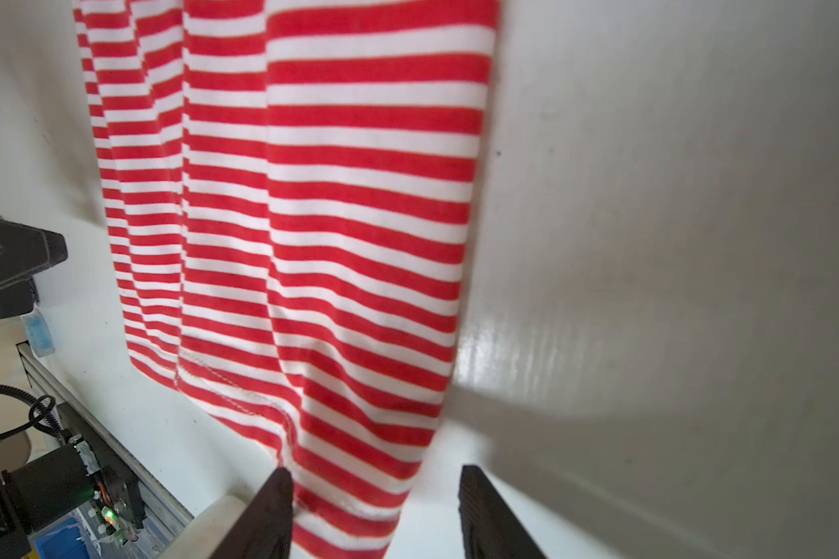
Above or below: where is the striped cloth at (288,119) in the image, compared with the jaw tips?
Above
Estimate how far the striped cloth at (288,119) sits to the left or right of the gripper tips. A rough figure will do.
Left 2 cm
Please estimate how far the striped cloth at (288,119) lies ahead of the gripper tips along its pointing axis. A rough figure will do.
Approximately 4 cm
